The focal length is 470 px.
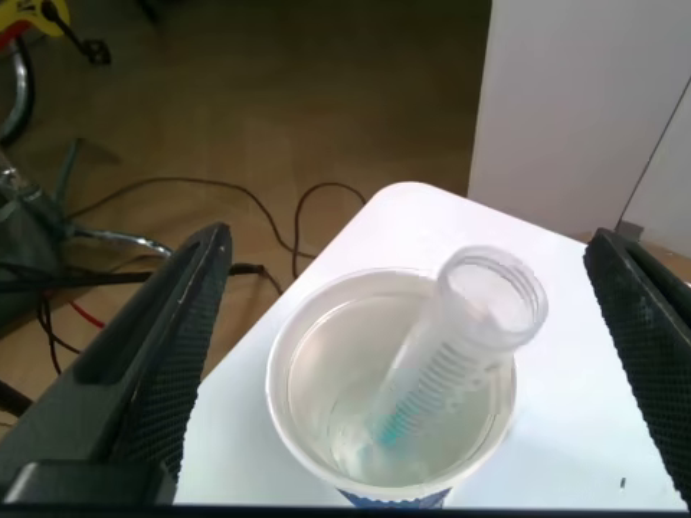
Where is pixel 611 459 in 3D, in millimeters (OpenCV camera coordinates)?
(120, 91, 204)

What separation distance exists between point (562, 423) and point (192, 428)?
0.592 feet

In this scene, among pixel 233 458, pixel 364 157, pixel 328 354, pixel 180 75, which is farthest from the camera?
pixel 180 75

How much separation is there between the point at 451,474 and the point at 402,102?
1707 millimetres

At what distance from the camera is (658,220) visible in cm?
108.2

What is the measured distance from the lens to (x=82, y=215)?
1540 mm

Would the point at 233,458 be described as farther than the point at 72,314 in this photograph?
No

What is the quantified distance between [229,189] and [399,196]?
127.3 cm

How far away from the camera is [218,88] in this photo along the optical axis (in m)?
1.90

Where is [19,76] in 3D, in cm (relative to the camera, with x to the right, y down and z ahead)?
(-130.1, -72.8, 189.3)

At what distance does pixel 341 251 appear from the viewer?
0.974ft

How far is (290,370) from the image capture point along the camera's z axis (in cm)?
15.3

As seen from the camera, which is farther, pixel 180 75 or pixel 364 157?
pixel 180 75

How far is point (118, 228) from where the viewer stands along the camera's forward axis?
1473 mm

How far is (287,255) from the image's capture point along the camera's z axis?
1324 millimetres

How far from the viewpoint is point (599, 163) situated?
1006 mm

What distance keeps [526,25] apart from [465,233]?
66.6 cm
